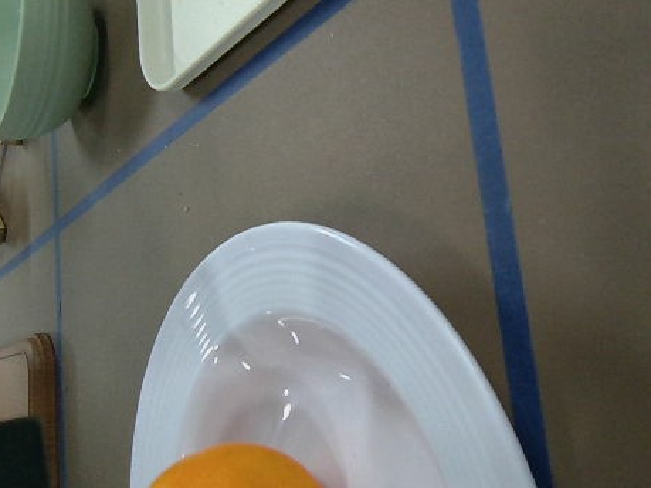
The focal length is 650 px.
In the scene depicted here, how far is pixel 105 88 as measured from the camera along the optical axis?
450 millimetres

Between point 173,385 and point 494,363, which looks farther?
point 173,385

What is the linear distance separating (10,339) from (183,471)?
450mm

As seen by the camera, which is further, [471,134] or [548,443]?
[471,134]

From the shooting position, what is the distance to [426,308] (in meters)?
0.17

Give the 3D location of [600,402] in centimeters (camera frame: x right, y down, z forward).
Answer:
(7.1, 4.1, 16.3)

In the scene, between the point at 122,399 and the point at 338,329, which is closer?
the point at 338,329

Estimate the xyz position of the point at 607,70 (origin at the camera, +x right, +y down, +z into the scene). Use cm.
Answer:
(7.4, -4.6, 16.9)

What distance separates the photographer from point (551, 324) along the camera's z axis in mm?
176

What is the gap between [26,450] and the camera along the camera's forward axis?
0.17 meters

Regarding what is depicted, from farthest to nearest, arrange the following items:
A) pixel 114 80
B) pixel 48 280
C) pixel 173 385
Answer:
pixel 48 280 → pixel 114 80 → pixel 173 385

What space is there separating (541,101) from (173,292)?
234 millimetres

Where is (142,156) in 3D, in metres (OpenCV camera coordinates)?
(-0.108, -0.051, 0.398)

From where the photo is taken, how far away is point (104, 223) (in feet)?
1.44

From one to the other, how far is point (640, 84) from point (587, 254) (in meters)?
0.04

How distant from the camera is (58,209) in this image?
513mm

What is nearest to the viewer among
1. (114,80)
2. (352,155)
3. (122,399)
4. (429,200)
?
(429,200)

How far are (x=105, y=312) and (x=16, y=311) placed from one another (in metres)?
0.21

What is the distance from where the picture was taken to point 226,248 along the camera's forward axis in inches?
9.60

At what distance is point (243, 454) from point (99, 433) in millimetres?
242

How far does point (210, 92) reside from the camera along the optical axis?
337mm

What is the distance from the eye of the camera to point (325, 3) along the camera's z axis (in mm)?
265

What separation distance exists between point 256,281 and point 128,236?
0.20 meters
